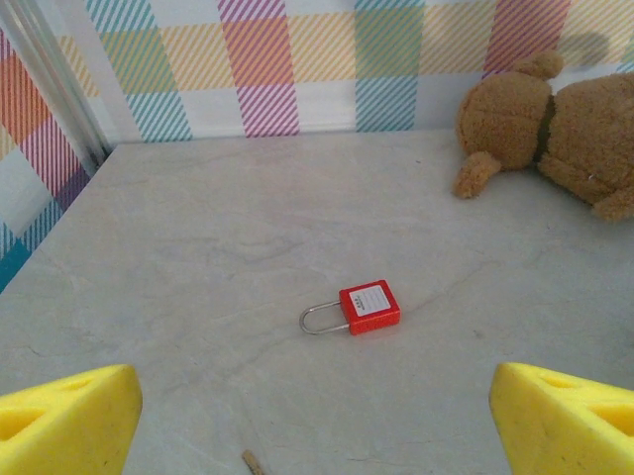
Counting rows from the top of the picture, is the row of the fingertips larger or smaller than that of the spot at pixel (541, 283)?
larger
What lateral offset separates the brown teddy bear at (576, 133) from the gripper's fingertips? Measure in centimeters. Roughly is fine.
right 28 centimeters
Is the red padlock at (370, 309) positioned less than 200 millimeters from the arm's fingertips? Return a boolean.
false
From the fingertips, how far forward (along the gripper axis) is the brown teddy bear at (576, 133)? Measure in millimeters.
339 millimeters
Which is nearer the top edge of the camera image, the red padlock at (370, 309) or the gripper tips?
the red padlock at (370, 309)
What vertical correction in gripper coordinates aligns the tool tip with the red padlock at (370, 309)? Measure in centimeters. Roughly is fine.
down 13 centimeters
